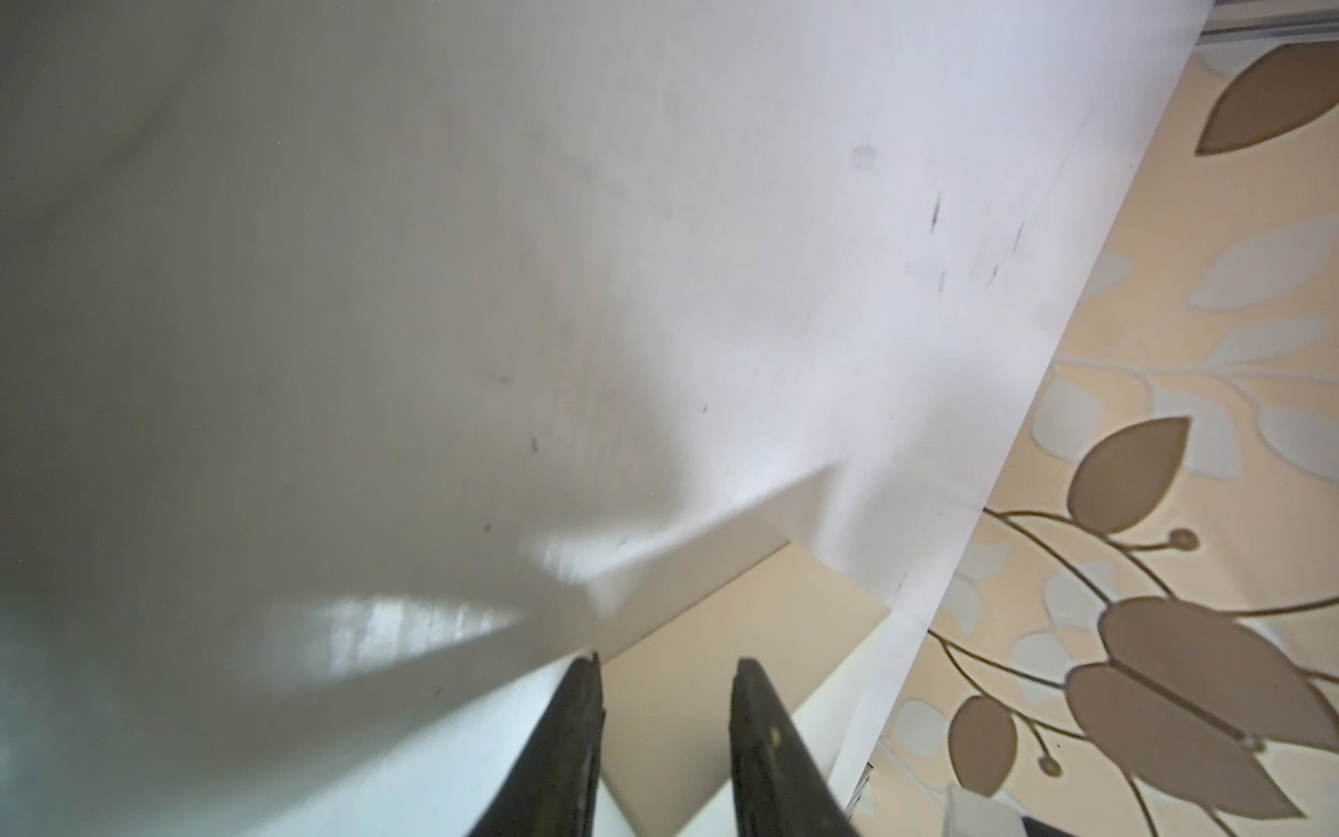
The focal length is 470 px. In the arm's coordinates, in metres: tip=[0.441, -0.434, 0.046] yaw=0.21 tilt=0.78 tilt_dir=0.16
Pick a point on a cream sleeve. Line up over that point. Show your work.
Cream sleeve: pixel (688, 709)
Going straight down, the gripper lands at: (613, 624)
Offset right in the image ≈ 0.005 m
Offset up in the image ≈ -0.014 m
Image right, in the arm's axes = (cos(yaw), sin(yaw)) = (cos(0.21), sin(0.21)) = (0.978, 0.208)
Image up, in the arm's axes = (-sin(yaw), cos(yaw)) = (-0.208, 0.978)
Move = offset right × image right + offset up × image up = 0.005 × (0.978, 0.208) + (-0.014) × (-0.208, 0.978) = (0.008, -0.013) m
Goal = tip + move = (0.441, -0.434) + (0.008, -0.013) = (0.449, -0.447) m
Distance to move = √(0.008² + (-0.013)²) = 0.015 m
Lined up to begin with (within 0.02 m)? 0.015 < 0.02, so yes
